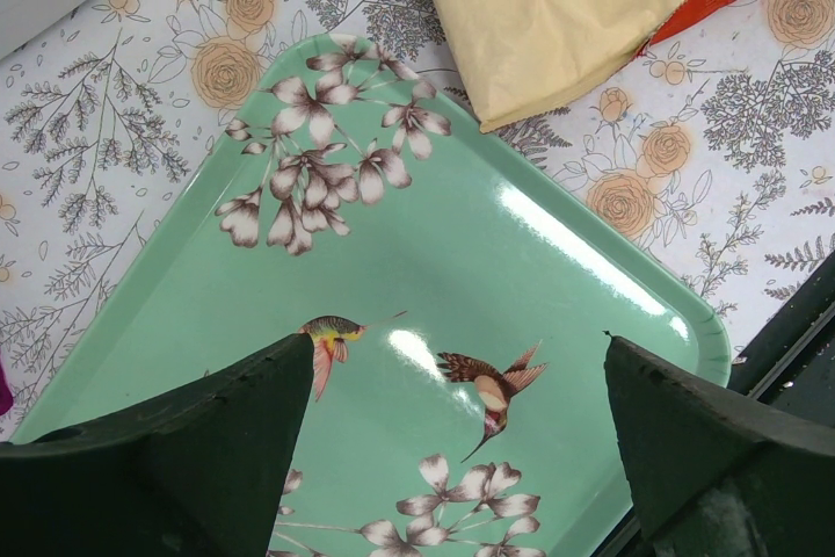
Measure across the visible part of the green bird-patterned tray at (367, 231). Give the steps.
True size ≈ 31.0 cm
Edges: (164, 220), (610, 529)
Apparent size = √((610 - 164)² + (529 - 220)²) = 543 px
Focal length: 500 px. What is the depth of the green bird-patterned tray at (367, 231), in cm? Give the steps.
Distance = focal length × true size / apparent size = 500 × 31.0 / 543 = 28.5 cm
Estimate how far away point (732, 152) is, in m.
0.28
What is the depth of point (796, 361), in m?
0.30
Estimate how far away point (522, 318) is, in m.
0.29
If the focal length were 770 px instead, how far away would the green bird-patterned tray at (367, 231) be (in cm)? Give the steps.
Distance = focal length × true size / apparent size = 770 × 31.0 / 543 = 44.0 cm
